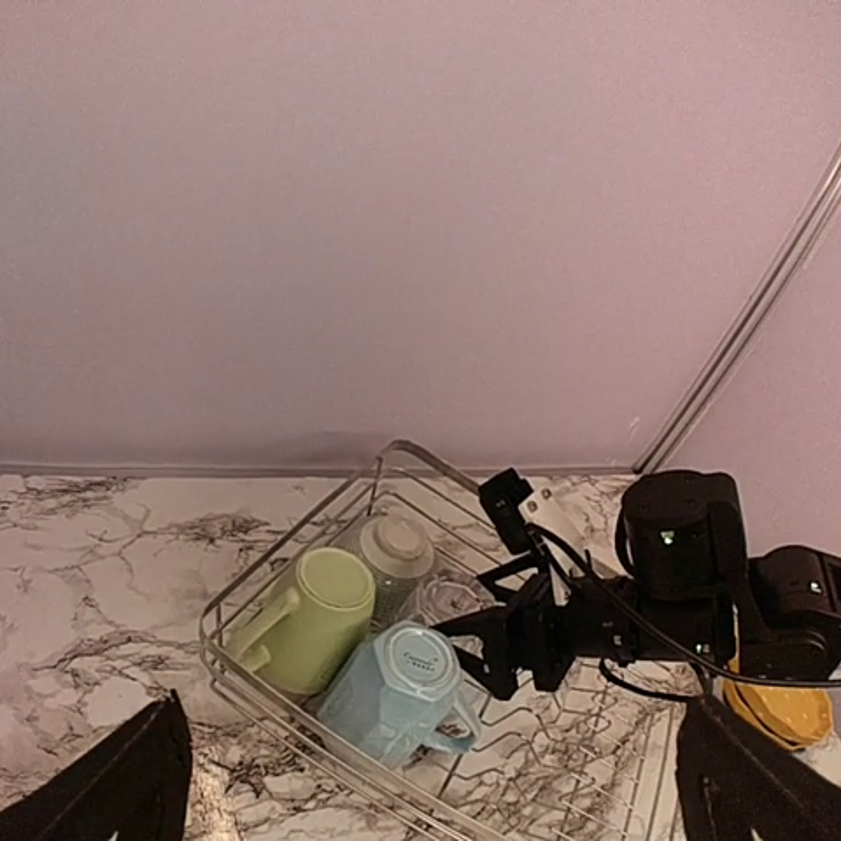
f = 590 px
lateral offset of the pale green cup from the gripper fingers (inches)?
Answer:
left by 3 inches
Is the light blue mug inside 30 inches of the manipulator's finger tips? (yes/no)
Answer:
yes
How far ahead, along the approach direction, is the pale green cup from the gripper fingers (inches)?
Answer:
9 inches
